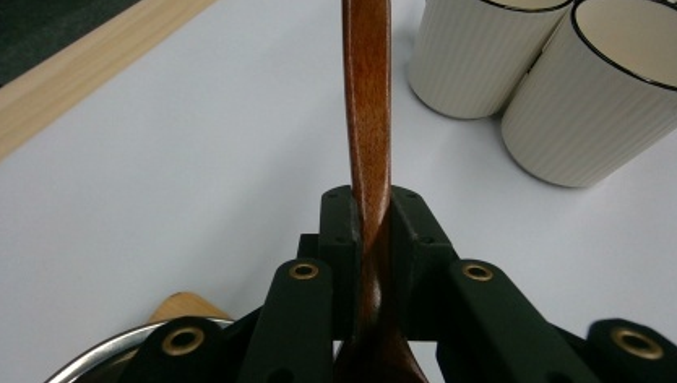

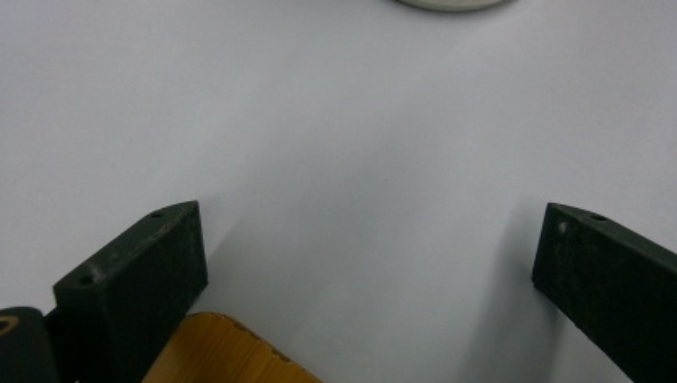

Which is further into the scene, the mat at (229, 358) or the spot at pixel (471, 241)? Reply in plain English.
That would be the spot at pixel (471, 241).
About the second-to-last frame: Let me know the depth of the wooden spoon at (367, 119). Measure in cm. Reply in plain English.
Looks like 9.6 cm.
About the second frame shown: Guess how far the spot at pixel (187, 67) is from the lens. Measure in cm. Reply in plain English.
Estimated at 12.6 cm.
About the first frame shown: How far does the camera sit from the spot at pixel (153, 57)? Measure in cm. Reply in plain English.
Approximately 29.6 cm.
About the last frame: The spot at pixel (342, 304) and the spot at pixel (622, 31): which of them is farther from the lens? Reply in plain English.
The spot at pixel (622, 31) is the more distant one.
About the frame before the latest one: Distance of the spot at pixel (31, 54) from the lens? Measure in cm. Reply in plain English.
The spot at pixel (31, 54) sits about 128.3 cm away.
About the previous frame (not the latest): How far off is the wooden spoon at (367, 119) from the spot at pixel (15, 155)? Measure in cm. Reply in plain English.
I get 26.7 cm.
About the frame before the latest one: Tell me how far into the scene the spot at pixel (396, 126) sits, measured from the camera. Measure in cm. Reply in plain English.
It's about 27.4 cm away.
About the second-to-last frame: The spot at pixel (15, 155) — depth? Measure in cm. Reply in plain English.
It's roughly 23.7 cm from the lens.
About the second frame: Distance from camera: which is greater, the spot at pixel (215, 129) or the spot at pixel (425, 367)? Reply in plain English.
The spot at pixel (215, 129), it's more distant.
